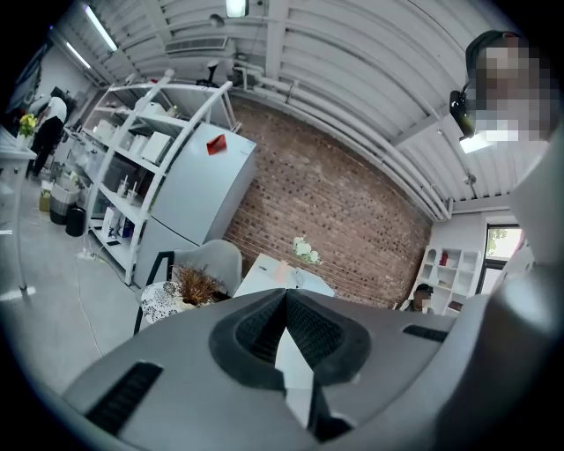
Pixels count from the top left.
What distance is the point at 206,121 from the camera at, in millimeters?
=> Around 910mm.
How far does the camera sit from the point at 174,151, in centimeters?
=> Around 76.6cm.
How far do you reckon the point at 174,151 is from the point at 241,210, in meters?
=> Around 0.890m.
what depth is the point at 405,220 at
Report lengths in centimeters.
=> Around 183.8cm.
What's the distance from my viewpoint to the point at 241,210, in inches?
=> Around 58.5in.
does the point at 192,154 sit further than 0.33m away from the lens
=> Yes.
